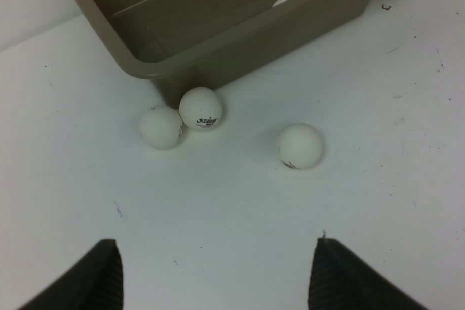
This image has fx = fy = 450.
| width across the white table tennis ball near (x=300, y=142) (centimetres) | 3.8 |
| the white table tennis ball near (x=300, y=142) z distance from camera (centimetres) | 37.1 |
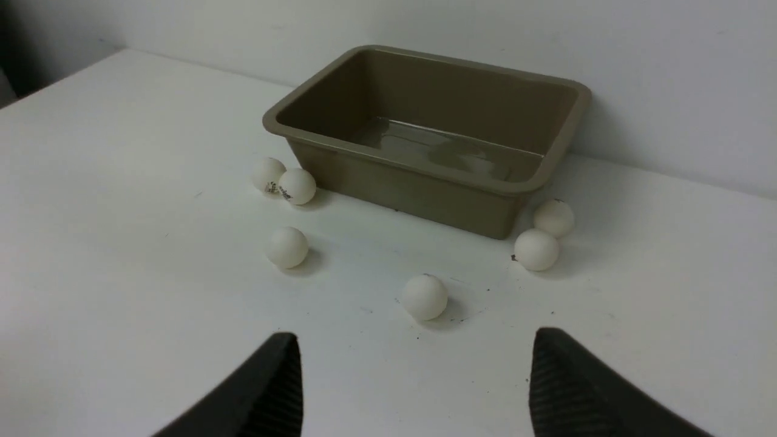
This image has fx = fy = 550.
| the taupe-brown bin z distance from camera (centimetres) | 70.7 |
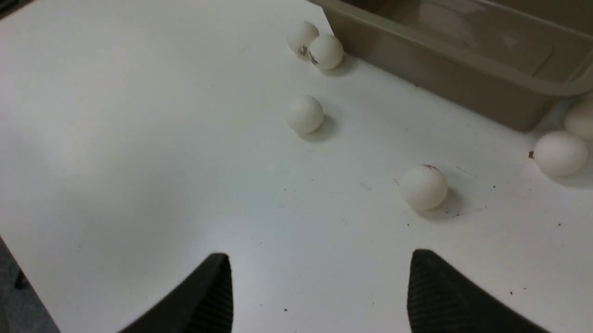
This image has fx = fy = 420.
| the taupe-brown bin z distance from camera (centimetres) | 33.7 |
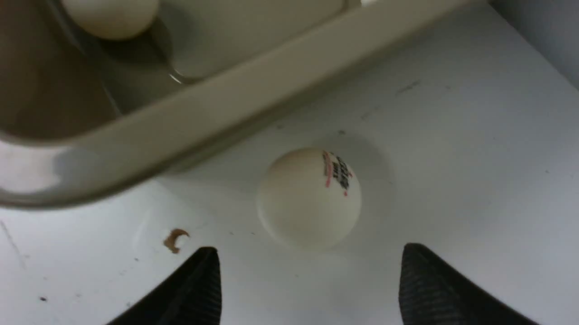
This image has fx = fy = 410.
| the white table tennis ball near (x=308, y=192) z distance from camera (centimetres) | 13.7 |
